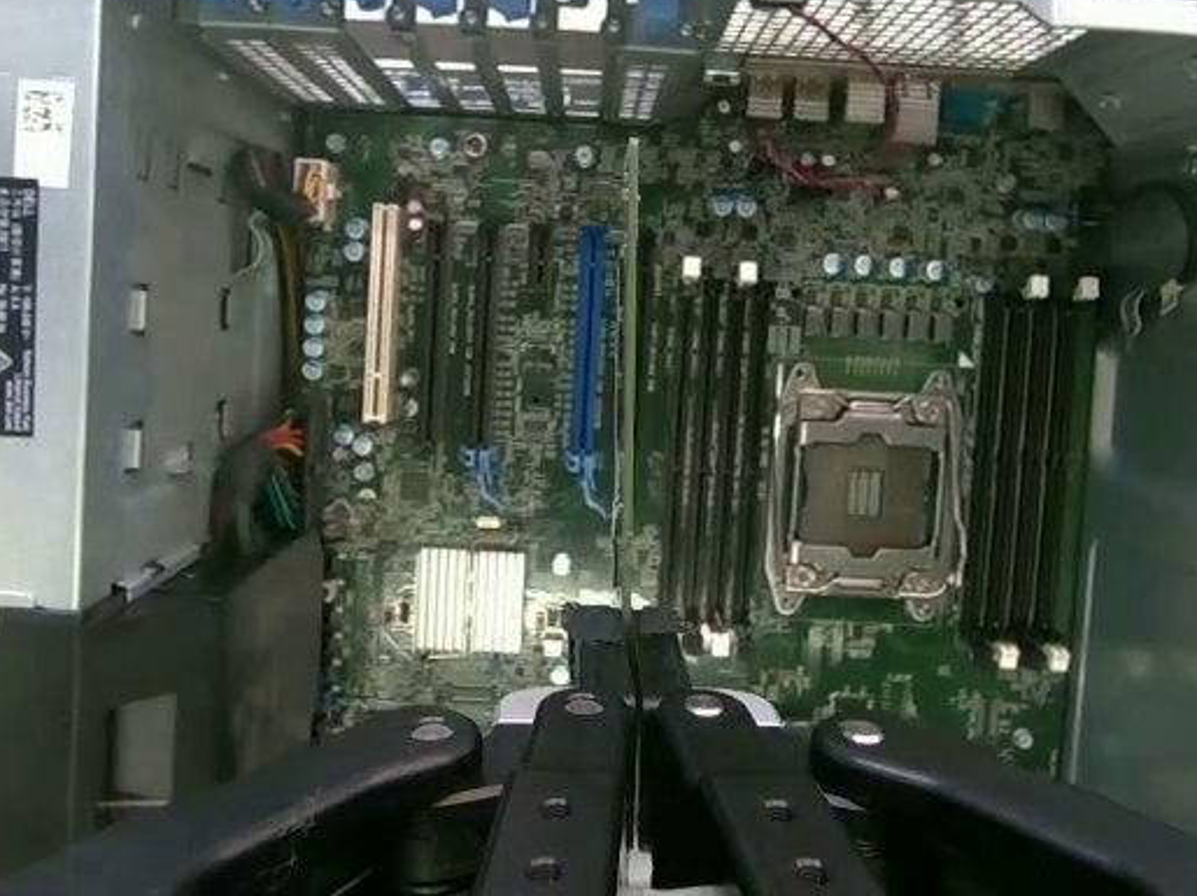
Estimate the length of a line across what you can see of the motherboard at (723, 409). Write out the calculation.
True size ≈ 31.5 cm
Opposite edges: (311, 388), (1083, 428)
Size in pixels = sqrt((1083 - 311)^2 + (428 - 388)^2) = 773 px
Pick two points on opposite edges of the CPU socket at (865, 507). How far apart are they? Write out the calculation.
True size ≈ 8.2 cm
Opposite edges: (865, 394), (865, 596)
Size in pixels = 596 - 394 = 202 px
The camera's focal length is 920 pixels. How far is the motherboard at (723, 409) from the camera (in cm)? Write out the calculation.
Distance = focal length * true size / size in pixels = 920 * 31.5 / 773 = 37.5 cm
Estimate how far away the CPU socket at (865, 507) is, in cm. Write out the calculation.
Distance = focal length * true size / size in pixels = 920 * 8.2 / 202 = 37.3 cm
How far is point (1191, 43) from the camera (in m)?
0.248
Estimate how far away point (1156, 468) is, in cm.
33.2
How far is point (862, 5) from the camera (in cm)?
27.1
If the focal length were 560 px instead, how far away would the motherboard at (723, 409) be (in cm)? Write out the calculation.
Distance = focal length * true size / size in pixels = 560 * 31.5 / 773 = 22.8 cm
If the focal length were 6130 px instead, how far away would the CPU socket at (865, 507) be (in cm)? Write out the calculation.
Distance = focal length * true size / size in pixels = 6130 * 8.2 / 202 = 248.8 cm
